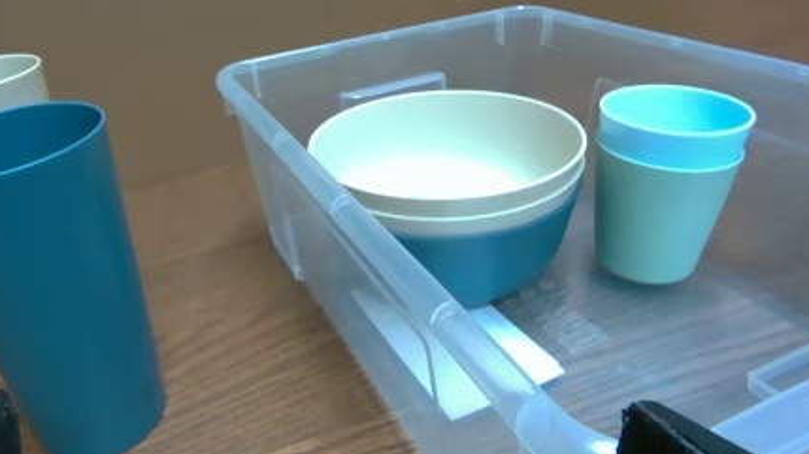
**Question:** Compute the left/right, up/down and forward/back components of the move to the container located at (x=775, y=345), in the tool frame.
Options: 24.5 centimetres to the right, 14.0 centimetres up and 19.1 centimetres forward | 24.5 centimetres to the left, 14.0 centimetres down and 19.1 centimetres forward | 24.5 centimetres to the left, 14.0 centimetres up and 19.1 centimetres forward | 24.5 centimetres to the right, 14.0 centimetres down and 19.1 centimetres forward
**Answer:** 24.5 centimetres to the right, 14.0 centimetres down and 19.1 centimetres forward

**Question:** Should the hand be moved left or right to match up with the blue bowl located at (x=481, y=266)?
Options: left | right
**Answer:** right

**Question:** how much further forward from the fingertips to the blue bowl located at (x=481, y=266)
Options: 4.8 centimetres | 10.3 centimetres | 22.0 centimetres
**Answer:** 22.0 centimetres

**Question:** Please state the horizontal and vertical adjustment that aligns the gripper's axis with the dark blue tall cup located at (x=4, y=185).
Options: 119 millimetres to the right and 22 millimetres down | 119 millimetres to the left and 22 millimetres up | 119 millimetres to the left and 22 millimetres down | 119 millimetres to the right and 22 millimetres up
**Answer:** 119 millimetres to the left and 22 millimetres down

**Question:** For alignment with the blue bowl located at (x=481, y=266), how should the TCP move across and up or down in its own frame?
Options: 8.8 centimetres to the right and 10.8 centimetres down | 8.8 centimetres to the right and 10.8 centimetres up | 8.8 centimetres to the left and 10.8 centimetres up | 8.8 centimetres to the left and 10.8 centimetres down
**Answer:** 8.8 centimetres to the right and 10.8 centimetres down

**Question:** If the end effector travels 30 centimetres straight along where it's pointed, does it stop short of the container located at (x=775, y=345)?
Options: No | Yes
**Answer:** No

